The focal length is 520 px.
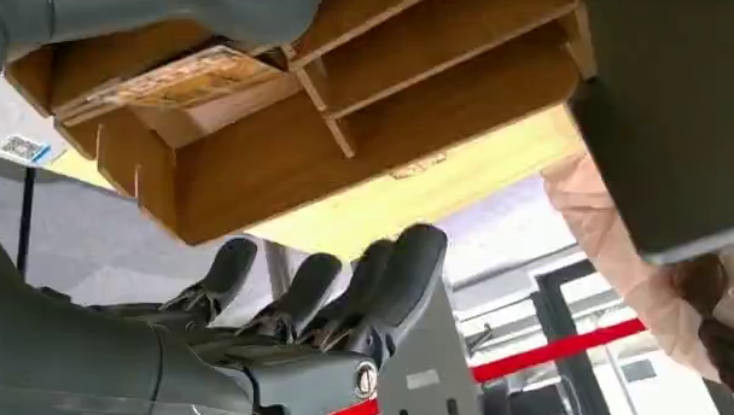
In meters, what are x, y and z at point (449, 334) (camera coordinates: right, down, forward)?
(0.170, 0.267, 1.104)

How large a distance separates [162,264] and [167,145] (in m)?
2.108

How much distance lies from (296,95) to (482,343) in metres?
3.850

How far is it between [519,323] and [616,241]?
307.0 centimetres

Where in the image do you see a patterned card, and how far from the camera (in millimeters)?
(173,82), 201 millimeters

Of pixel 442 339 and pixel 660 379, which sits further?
pixel 660 379

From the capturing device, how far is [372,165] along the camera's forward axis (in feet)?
0.745

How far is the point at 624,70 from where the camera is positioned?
7.92 inches

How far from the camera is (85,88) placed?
0.650ft

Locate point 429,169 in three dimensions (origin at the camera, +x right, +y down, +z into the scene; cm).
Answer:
(6.0, -3.7, 52.3)

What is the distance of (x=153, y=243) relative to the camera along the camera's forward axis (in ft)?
6.627

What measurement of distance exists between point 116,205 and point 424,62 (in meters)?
1.769

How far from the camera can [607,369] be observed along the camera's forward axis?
343.4 centimetres

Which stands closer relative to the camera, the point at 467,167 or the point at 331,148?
the point at 331,148

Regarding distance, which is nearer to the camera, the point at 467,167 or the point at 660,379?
the point at 467,167

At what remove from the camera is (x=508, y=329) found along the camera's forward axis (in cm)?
373.5

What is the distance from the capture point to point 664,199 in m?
0.153

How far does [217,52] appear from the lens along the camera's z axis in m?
0.186
